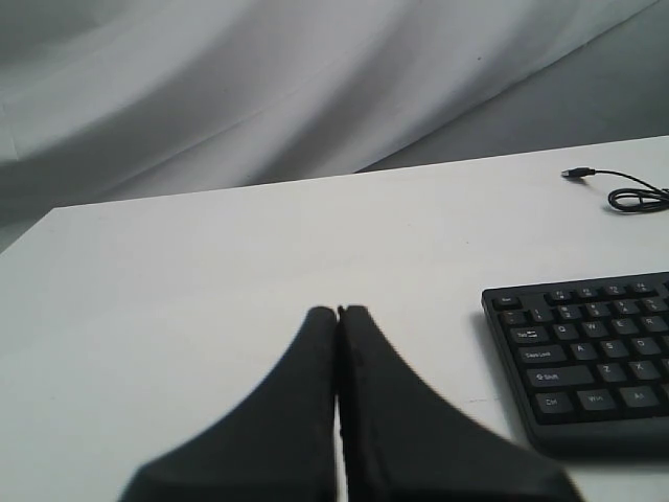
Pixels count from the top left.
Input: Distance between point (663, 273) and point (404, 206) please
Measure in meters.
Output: 0.263 m
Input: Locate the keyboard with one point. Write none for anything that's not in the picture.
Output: (595, 356)
